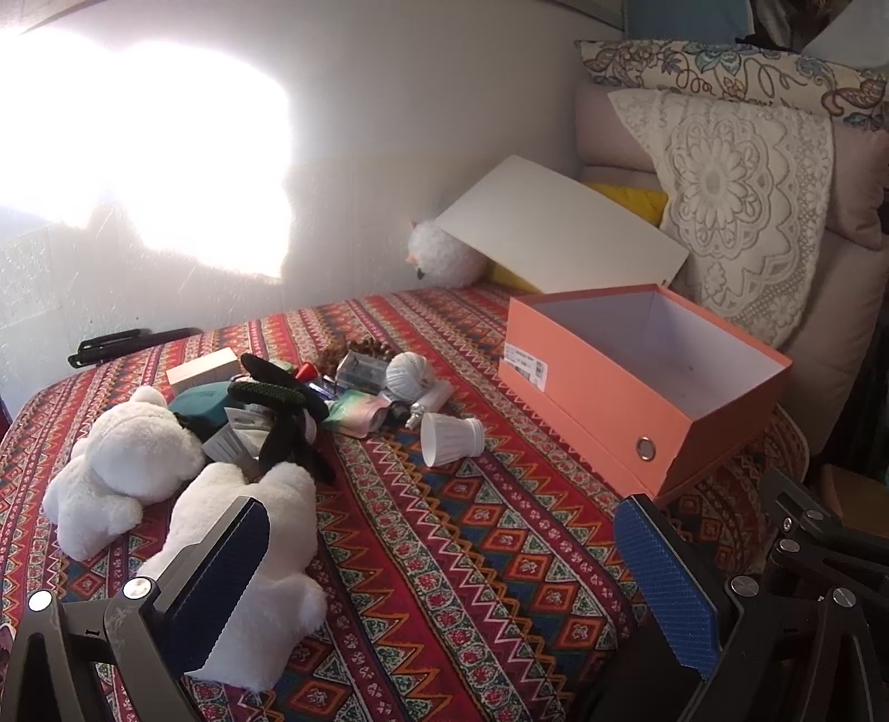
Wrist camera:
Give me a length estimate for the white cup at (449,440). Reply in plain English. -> It's 3.0 in long.
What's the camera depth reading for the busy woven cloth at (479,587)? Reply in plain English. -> 10.9 in from the camera.
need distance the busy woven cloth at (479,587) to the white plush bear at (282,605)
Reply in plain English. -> Around 6.7 in.
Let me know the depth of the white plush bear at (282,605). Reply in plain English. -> Looks like 8.0 in.
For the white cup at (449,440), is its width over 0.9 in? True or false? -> true
